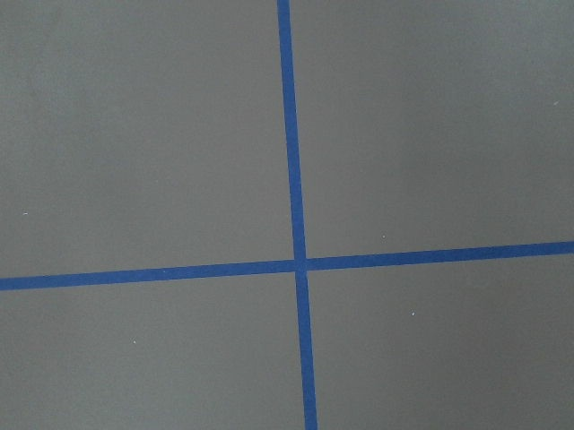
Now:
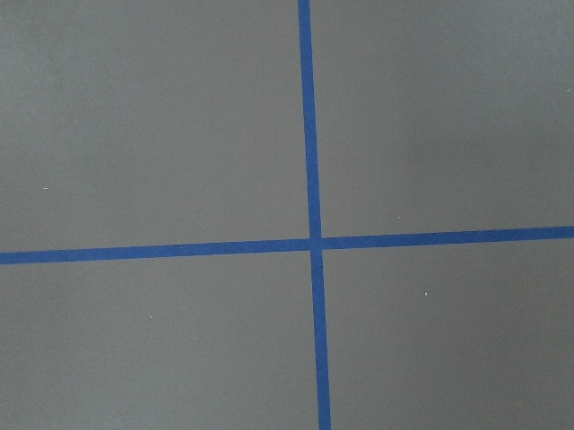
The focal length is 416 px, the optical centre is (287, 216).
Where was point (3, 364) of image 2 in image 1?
out of view
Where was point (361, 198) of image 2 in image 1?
[346, 218]
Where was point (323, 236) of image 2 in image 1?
[307, 256]
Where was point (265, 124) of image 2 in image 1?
[247, 145]
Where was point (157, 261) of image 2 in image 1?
[141, 285]
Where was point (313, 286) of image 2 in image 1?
[298, 307]
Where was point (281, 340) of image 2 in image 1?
[267, 363]
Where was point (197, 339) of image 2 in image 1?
[183, 363]
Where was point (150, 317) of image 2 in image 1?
[135, 342]
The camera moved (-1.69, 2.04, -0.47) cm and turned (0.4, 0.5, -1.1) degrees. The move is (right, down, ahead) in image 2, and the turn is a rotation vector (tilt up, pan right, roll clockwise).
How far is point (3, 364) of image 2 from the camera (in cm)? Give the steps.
In image 1: out of view, so can't triangulate
Depth ≈ 35.8 cm
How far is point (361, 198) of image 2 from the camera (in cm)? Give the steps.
In image 1: (346, 218)
Lens distortion: small
Corrected for the turn = (346, 218) rotated by (-0.4, -0.5, 1.1) degrees = (342, 222)
Parallax in y = 222 − 198 = 24 px
Pixels from centre = 222 − 216 = 6 px
Depth = (focal length × move down − pixels from centre × move ahead) ÷ parallax = (416 × 2.04 − 6 × (-0.47)) ÷ 24 = (848.64 − (-2.82)) ÷ 24 = 851.46 ÷ 24 = 35.5 cm
